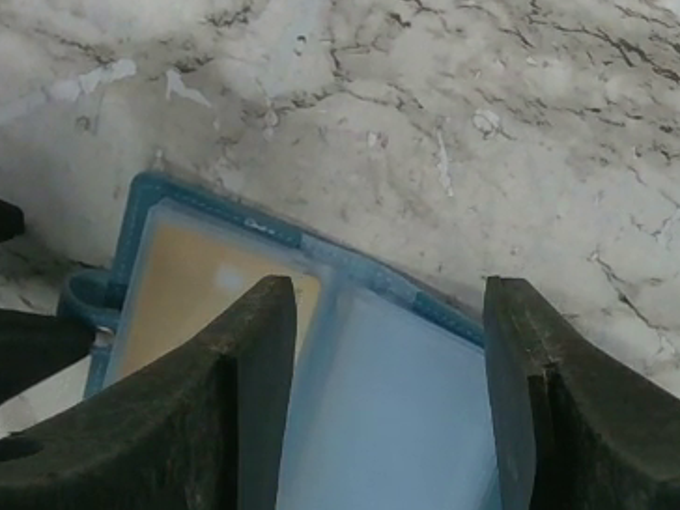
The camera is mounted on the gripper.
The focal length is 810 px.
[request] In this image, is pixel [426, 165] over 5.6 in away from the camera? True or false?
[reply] True
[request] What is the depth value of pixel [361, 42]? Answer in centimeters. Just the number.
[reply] 23.4
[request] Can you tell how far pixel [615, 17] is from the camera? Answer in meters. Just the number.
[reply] 0.206
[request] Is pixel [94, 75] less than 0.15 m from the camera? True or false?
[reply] False
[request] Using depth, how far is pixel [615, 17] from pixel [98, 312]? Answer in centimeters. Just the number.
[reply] 18.0
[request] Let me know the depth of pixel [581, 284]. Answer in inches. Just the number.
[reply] 9.0
